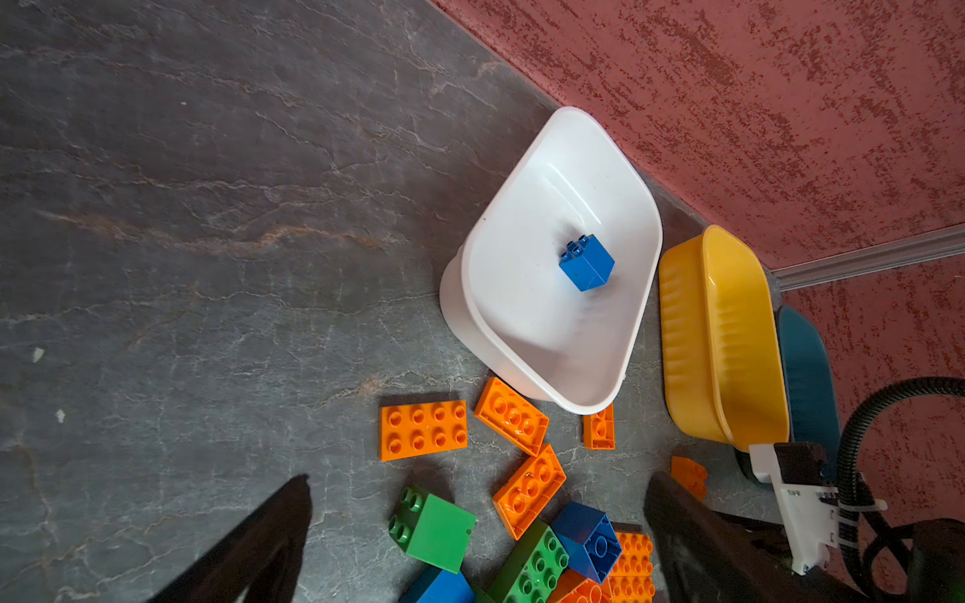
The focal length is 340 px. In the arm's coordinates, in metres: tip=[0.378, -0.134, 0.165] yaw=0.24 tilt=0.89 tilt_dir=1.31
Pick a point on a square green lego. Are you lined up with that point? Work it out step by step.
Square green lego: pixel (430, 526)
Where the gripper would land, going straight down: (353, 446)
Gap right in the picture ~ 0.042 m
Gap up in the picture ~ -0.043 m
Picture right, in the arm's axes = (cos(yaw), sin(yaw)) = (cos(0.24), sin(0.24)) = (0.971, 0.238)
Picture up, in the arm's axes = (-sin(yaw), cos(yaw)) = (-0.238, 0.971)
Move = gap right * picture right + gap up * picture up = 0.042 * (0.971, 0.238) + (-0.043) * (-0.238, 0.971) = (0.051, -0.032) m
New position = tip + move = (0.378, -0.134) + (0.051, -0.032) = (0.429, -0.166) m
Distance to move = sqrt(0.051**2 + (-0.032)**2) = 0.060 m
Lined up (within 0.02 m)? 0.060 >= 0.02, so no
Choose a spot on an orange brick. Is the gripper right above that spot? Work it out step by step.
Orange brick: pixel (420, 430)
Where the gripper would land, going straight down: (353, 446)
Gap right in the picture ~ 0.041 m
Gap up in the picture ~ 0.007 m
Picture right, in the arm's axes = (cos(yaw), sin(yaw)) = (cos(0.24), sin(0.24)) = (0.971, 0.238)
Picture up, in the arm's axes = (-sin(yaw), cos(yaw)) = (-0.238, 0.971)
Move = gap right * picture right + gap up * picture up = 0.041 * (0.971, 0.238) + 0.007 * (-0.238, 0.971) = (0.038, 0.017) m
New position = tip + move = (0.378, -0.134) + (0.038, 0.017) = (0.416, -0.117) m
Distance to move = sqrt(0.038**2 + 0.017**2) = 0.042 m
Lined up (within 0.02 m)? 0.042 >= 0.02, so no
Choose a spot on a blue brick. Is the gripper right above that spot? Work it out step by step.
Blue brick: pixel (588, 262)
Where the gripper would land, going straight down: (353, 446)
Gap right in the picture ~ 0.195 m
Gap up in the picture ~ 0.146 m
Picture right, in the arm's axes = (cos(yaw), sin(yaw)) = (cos(0.24), sin(0.24)) = (0.971, 0.238)
Picture up, in the arm's axes = (-sin(yaw), cos(yaw)) = (-0.238, 0.971)
Move = gap right * picture right + gap up * picture up = 0.195 * (0.971, 0.238) + 0.146 * (-0.238, 0.971) = (0.155, 0.188) m
New position = tip + move = (0.378, -0.134) + (0.155, 0.188) = (0.533, 0.054) m
Distance to move = sqrt(0.155**2 + 0.188**2) = 0.244 m
Lined up (within 0.02 m)? 0.244 >= 0.02, so no
